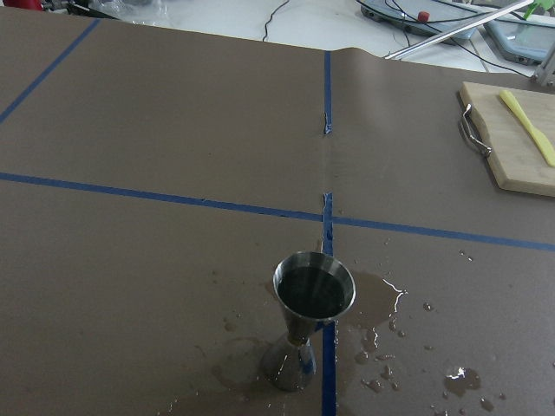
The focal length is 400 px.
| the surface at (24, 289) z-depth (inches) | 13.4 |
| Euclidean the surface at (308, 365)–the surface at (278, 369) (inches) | 0.9 |
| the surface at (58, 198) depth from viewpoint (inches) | 16.2 |
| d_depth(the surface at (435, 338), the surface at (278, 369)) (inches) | 1.8 |
